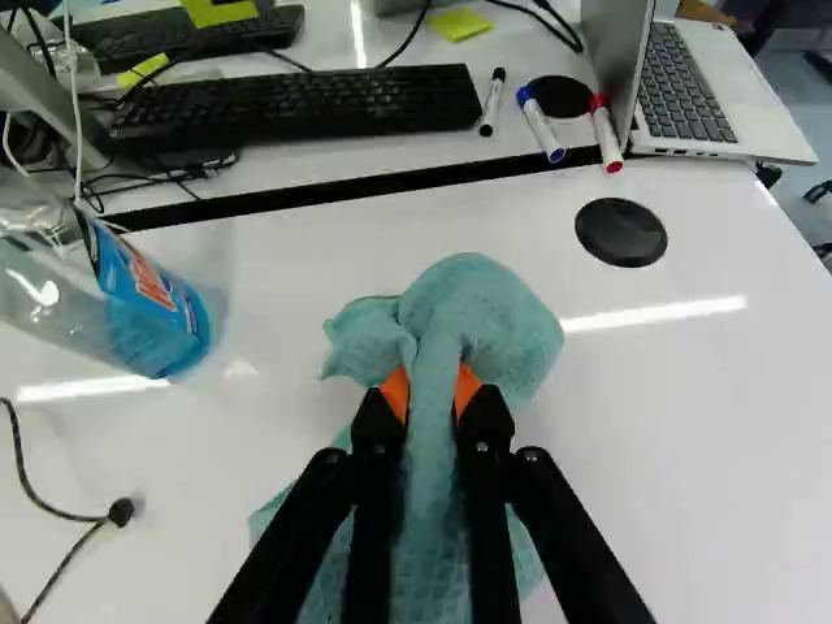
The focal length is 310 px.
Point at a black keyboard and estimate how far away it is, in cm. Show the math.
Location: (298, 105)
Edge pixels: (112, 123), (476, 94)
Size in the image = √((476 - 112)² + (123 - 94)²) = 365 px
Physical size ≈ 42.3 cm
Depth = focal length · physical size / size in the image = 310 · 42.3 / 365 = 35.9 cm
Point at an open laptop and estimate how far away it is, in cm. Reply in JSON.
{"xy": [684, 96], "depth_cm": 37.4}
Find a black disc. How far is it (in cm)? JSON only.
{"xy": [620, 230], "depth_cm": 31.4}
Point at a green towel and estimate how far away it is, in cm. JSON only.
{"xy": [481, 313], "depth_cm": 16.9}
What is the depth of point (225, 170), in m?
0.360
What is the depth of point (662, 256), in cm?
30.5
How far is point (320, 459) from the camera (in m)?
0.123
